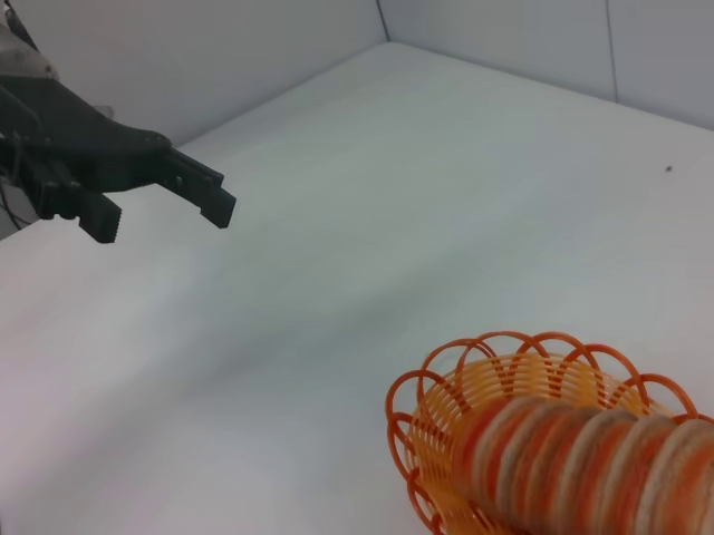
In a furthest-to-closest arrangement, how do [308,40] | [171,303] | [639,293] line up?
[308,40] > [171,303] > [639,293]

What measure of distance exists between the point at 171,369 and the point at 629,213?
38.3 cm

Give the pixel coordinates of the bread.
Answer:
(591, 461)

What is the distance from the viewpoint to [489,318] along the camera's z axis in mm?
477

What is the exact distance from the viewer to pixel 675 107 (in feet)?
1.91

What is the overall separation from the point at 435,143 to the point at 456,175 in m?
0.08

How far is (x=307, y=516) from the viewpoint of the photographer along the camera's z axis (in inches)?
15.90

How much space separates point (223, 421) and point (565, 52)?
0.48 meters

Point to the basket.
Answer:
(446, 401)

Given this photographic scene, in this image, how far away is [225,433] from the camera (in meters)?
0.48

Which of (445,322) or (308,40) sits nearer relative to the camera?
(445,322)

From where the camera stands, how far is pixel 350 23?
0.97m

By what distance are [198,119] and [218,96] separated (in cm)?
4.2

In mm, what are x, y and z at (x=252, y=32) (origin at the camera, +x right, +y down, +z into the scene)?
(-150, -317, 910)

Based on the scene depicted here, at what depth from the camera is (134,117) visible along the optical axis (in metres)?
0.88

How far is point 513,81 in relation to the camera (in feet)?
2.49

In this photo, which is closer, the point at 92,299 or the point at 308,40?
the point at 92,299

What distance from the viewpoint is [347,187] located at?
2.281 ft

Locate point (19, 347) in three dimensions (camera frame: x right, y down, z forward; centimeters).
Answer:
(-33.5, 7.6, 66.3)
